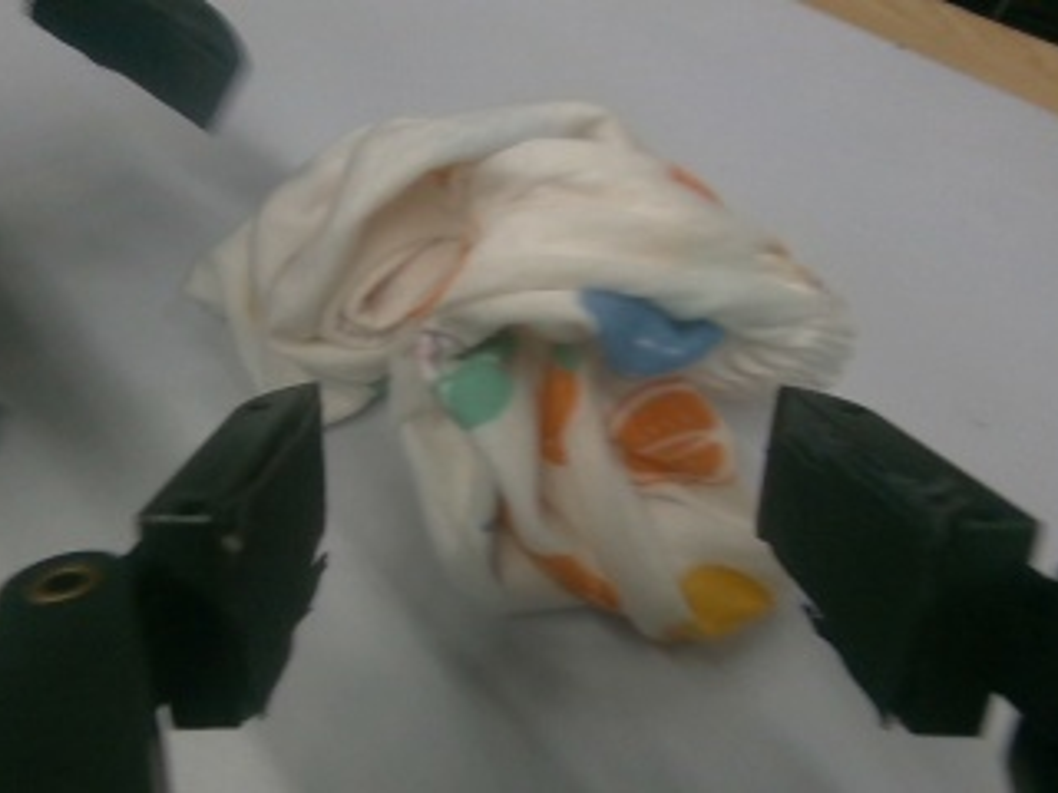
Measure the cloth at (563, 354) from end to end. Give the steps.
Real size ≈ 12.0 cm
Edges: (352, 136), (782, 579)
Size in the image = √((782 − 352)² + (579 − 136)²) = 617 px
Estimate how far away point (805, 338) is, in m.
0.128
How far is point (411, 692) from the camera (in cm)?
13.6
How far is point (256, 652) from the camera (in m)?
0.073
